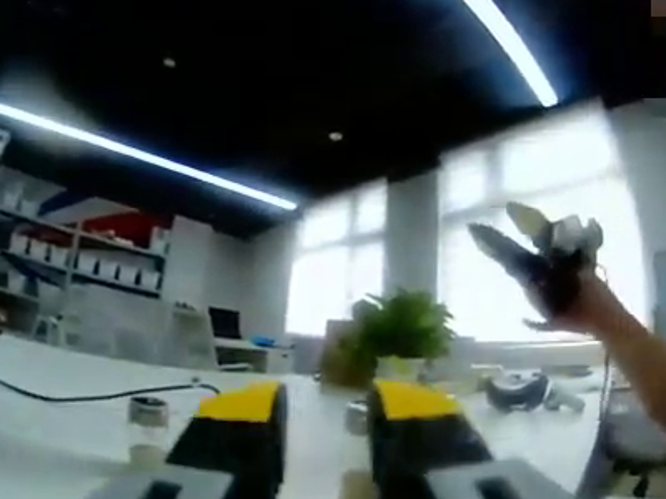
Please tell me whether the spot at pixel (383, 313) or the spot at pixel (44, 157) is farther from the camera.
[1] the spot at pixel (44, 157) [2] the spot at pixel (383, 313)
[1]
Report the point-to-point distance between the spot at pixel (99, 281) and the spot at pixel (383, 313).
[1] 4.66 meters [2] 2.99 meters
[1]
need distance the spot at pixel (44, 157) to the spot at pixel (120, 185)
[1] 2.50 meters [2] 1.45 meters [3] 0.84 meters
[2]
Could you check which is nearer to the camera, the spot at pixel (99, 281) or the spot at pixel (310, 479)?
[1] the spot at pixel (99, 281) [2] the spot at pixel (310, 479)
[2]
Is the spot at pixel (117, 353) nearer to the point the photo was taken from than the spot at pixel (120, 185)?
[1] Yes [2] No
[1]
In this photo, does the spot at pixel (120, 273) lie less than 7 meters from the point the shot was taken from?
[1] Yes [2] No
[1]
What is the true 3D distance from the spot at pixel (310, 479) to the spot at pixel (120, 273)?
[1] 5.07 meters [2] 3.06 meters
[1]
